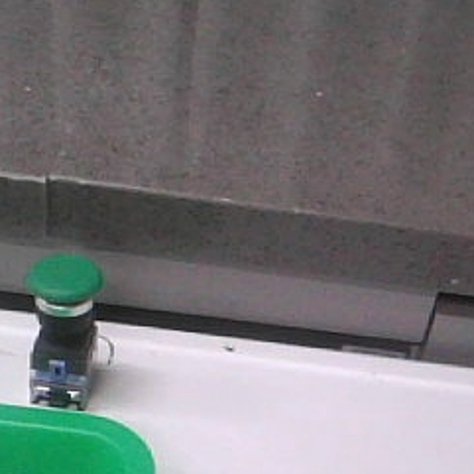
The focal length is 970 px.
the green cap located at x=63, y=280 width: 38 mm
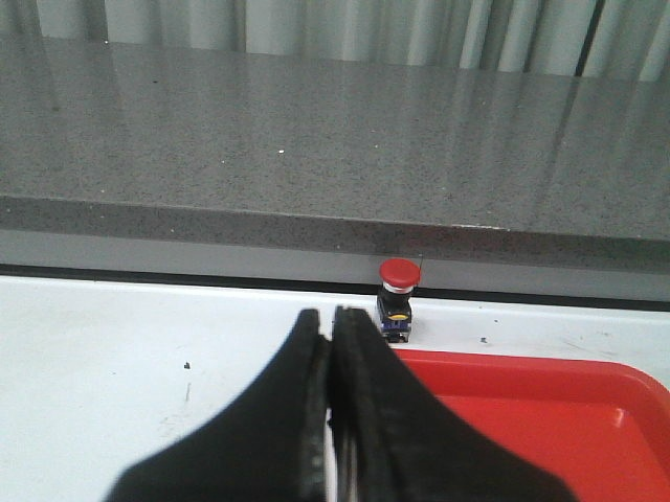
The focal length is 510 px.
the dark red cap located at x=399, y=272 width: 36 mm
